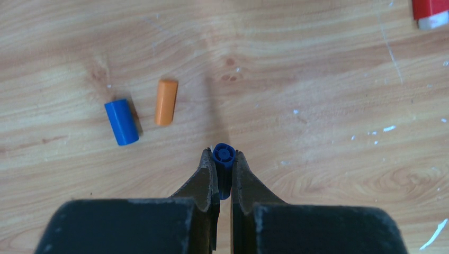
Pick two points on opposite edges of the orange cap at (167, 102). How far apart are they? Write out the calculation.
Real size ≈ 1.3 cm
Edges: (156, 101), (175, 103)
Size in the image = √((175 - 156)² + (103 - 101)²) = 19 px
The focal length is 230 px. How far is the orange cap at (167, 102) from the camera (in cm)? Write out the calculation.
Depth = focal length × real size / size in the image = 230 × 1.3 / 19 = 15.7 cm
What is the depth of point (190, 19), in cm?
14.9
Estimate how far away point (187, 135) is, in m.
0.171
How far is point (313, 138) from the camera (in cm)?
16.9
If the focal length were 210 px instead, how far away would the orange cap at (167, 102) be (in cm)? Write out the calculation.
Depth = focal length × real size / size in the image = 210 × 1.3 / 19 = 14.4 cm
